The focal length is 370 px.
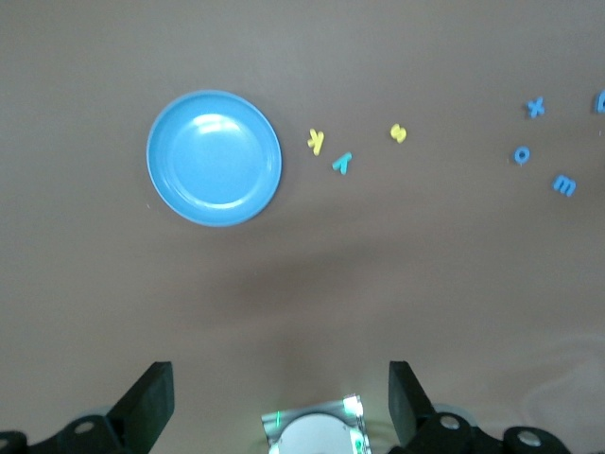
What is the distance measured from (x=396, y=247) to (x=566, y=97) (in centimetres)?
35.8

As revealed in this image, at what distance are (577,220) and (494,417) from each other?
1.378ft

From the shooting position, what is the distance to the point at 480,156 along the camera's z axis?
595 millimetres

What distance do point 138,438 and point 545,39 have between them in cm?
70.4

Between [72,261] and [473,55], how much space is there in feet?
2.339

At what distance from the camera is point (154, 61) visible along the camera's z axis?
52.6 centimetres

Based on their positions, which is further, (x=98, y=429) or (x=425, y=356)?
(x=425, y=356)

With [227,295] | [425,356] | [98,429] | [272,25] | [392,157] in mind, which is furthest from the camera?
[425,356]

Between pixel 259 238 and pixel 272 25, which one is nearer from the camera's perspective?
pixel 272 25

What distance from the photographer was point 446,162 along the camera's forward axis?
0.593 metres

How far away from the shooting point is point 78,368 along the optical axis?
0.647m

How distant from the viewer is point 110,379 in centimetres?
65.8

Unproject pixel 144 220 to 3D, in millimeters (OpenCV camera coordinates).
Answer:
(-259, -17, 586)

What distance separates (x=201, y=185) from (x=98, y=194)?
0.534 ft

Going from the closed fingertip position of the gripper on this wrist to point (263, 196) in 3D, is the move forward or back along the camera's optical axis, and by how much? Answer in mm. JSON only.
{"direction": "forward", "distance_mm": 411}

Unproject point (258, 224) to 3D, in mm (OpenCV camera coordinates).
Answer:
(-77, -11, 600)

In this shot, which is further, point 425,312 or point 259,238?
point 425,312

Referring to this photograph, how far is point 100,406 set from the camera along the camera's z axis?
67.0cm

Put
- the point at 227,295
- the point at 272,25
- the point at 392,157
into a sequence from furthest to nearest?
the point at 227,295 → the point at 392,157 → the point at 272,25

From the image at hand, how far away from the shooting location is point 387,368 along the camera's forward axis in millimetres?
690

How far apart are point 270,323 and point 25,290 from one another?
411mm

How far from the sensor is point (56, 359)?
2.100ft

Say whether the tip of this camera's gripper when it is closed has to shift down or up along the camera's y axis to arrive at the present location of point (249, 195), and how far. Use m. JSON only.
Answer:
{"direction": "up", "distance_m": 0.119}

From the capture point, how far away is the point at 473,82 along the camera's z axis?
1.848ft

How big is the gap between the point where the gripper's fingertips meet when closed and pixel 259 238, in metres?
0.450

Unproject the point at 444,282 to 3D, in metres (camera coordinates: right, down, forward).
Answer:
(0.248, 0.091, 0.650)

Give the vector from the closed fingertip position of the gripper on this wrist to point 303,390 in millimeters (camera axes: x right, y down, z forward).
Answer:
(7, 238, 526)
